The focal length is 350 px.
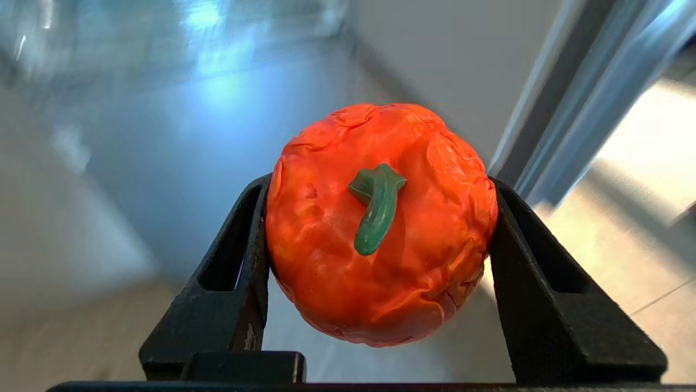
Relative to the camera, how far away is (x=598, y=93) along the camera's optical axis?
0.28m

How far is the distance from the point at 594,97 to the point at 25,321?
1446 millimetres

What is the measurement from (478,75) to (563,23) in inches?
3.52

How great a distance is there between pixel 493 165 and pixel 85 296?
4.035 feet

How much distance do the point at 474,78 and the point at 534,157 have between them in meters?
0.10

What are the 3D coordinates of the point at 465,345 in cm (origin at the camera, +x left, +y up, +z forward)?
(-36.2, -46.9, 111.0)

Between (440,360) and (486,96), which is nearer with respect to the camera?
(486,96)

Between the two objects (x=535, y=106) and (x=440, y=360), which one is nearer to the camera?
(x=535, y=106)

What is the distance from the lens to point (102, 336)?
3.604 ft

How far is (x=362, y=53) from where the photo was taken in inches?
21.63

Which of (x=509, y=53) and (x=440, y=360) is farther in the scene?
(x=440, y=360)

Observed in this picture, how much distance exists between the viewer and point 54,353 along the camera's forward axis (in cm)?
106.4

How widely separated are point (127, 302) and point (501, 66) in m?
1.30

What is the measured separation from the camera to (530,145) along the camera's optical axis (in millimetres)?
336

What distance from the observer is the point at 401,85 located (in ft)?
1.59

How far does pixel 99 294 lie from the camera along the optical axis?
1.09m

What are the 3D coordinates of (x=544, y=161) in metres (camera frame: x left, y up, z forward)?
(-0.184, 0.032, 0.337)

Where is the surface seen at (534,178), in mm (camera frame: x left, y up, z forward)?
(-182, 17, 351)

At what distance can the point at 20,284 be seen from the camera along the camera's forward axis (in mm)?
943

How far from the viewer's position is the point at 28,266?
0.91 metres

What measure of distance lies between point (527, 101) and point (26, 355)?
1.45 meters
